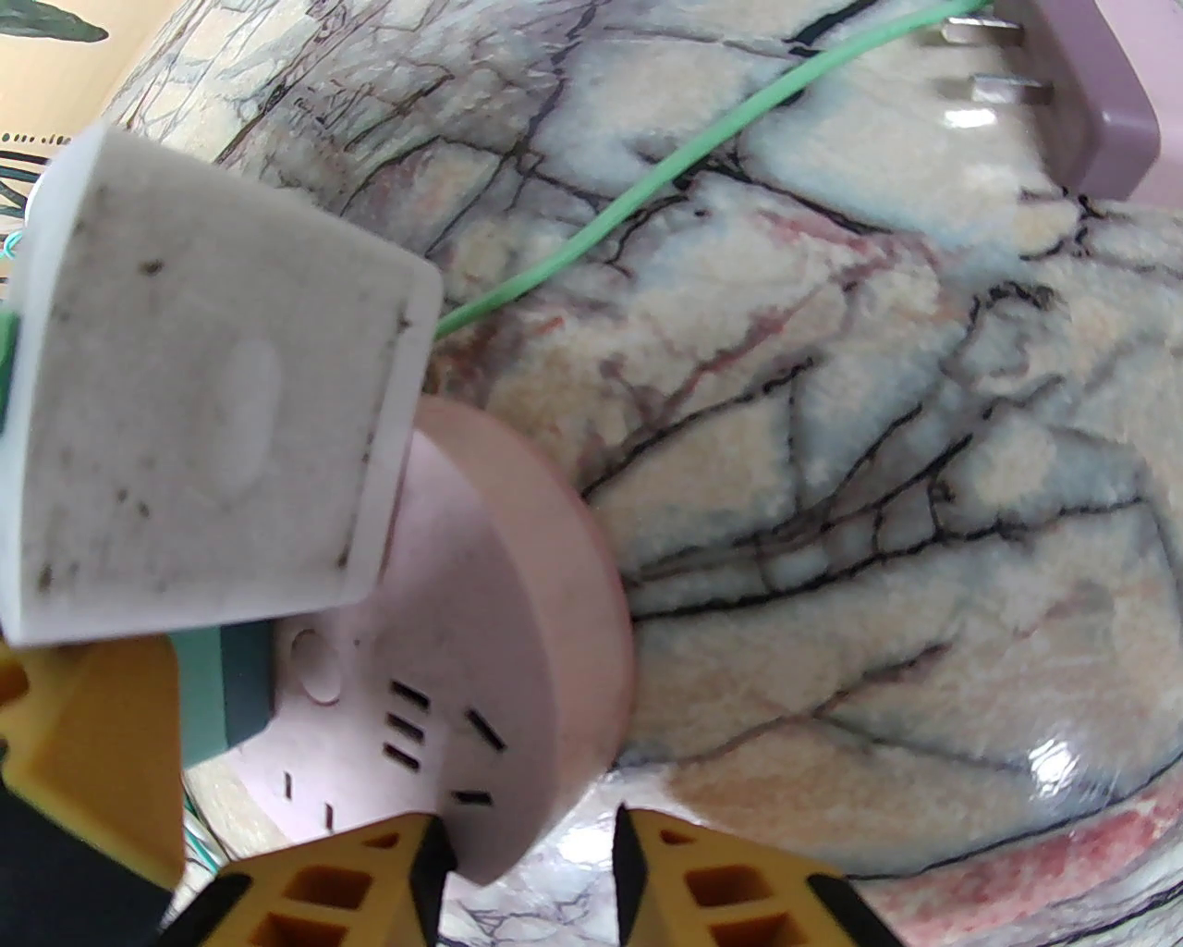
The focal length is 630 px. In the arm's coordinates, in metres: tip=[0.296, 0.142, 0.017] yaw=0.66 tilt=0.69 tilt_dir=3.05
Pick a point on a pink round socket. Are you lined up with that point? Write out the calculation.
Pink round socket: pixel (481, 593)
Going straight down, the gripper lands at: (547, 788)
Error right in the image ≈ -0.008 m
Error up in the image ≈ 0.033 m
Image right, in the arm's axes = (cos(yaw), sin(yaw)) = (cos(0.66), sin(0.66)) = (0.790, 0.613)
Image up, in the arm's axes = (-sin(yaw), cos(yaw)) = (-0.613, 0.790)
Move = error right · image right + error up · image up = -0.008 · (0.790, 0.613) + 0.033 · (-0.613, 0.790) = (-0.027, 0.021) m
Target = tip + move = (0.296, 0.142) + (-0.027, 0.021) = (0.269, 0.163) m
Distance to move = √((-0.027)² + 0.021²) = 0.034 m
Lined up (within 0.02 m)? 0.034 ≥ 0.02, so no
